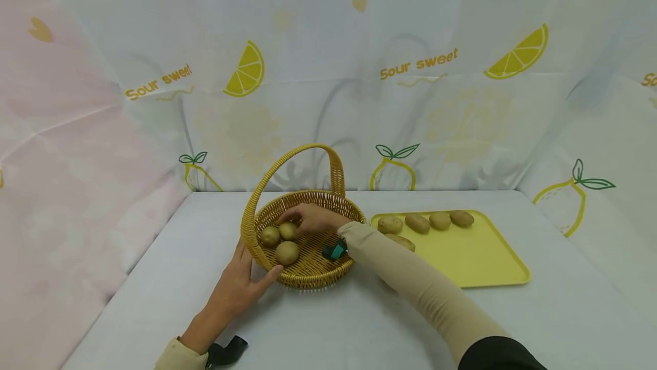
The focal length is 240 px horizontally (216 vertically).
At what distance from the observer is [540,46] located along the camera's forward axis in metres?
0.469

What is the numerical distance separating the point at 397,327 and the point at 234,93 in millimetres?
595

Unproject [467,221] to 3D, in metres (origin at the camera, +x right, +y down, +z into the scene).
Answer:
(0.313, 0.095, 0.572)

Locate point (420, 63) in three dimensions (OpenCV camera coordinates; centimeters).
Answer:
(17.6, -27.6, 49.5)

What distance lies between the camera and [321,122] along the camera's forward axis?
1.938 ft

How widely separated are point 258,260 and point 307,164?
335 mm

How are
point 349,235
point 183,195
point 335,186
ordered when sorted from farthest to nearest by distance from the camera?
point 183,195, point 335,186, point 349,235

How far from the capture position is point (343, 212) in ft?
1.927

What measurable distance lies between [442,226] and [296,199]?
0.356 metres

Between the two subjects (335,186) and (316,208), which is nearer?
(316,208)

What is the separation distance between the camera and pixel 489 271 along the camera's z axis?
489mm

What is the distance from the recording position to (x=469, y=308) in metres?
0.298

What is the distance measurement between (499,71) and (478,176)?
0.973 feet

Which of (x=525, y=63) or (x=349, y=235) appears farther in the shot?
(x=525, y=63)

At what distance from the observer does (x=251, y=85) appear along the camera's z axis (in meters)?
0.520

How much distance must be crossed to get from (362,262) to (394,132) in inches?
14.15

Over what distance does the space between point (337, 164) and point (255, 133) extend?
0.816ft

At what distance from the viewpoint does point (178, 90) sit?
56.1 centimetres

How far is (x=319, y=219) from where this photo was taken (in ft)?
1.532

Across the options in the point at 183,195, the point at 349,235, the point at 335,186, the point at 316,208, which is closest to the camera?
the point at 349,235

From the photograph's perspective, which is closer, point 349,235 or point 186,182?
point 349,235

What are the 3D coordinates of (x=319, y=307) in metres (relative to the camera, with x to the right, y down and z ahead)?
(-0.028, 0.249, 0.444)

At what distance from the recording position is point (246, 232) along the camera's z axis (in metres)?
0.344
